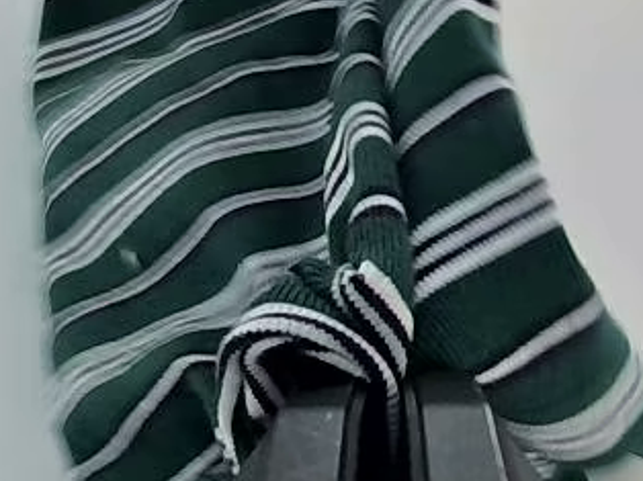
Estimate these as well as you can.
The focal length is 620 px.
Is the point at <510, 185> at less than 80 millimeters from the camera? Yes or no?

No

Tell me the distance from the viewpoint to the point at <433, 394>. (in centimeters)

7.6

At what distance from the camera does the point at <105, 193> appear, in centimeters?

20.1

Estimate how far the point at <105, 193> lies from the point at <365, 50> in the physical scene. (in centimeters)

10.4

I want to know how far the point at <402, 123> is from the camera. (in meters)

0.114

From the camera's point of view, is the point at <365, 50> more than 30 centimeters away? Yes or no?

No

